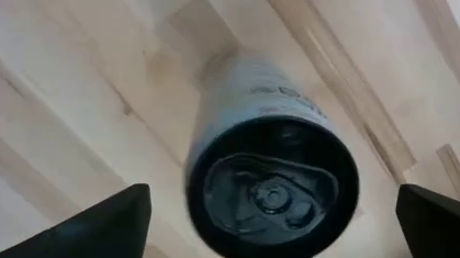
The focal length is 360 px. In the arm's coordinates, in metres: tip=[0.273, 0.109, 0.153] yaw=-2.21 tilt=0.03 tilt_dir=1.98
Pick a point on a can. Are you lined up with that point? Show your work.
Can: at (271, 174)
Where the gripper would land: (283, 197)
Offset right in the image ≈ -0.005 m
Offset up in the image ≈ 0.008 m
Image right, in the arm's axes = (cos(yaw), sin(yaw)) = (cos(-2.21), sin(-2.21)) = (-0.597, -0.803)
Image up, in the arm's axes = (-sin(yaw), cos(yaw)) = (0.803, -0.597)
Move = offset right · image right + offset up · image up = -0.005 · (-0.597, -0.803) + 0.008 · (0.803, -0.597) = (0.009, -0.001) m
Goal = tip + move = (0.273, 0.109) + (0.009, -0.001) = (0.282, 0.108) m
Length of the move = √(0.009² + (-0.001)²) = 0.009 m
Lined up (within 0.02 m)? 0.009 < 0.02, so yes
